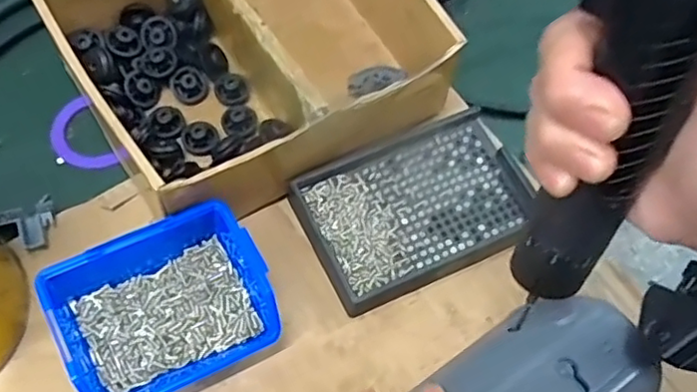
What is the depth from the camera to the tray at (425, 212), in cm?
39.5
